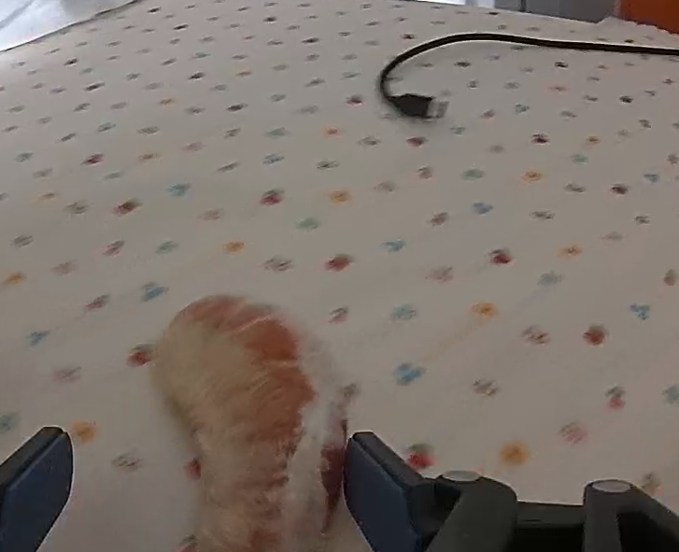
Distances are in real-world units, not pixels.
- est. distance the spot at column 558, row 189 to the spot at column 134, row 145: 182 millimeters
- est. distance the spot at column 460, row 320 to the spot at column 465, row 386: 26 millimeters
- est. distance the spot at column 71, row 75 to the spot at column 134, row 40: 51 millimeters
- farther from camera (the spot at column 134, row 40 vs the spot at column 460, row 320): the spot at column 134, row 40
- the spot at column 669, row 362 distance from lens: 199 millimeters
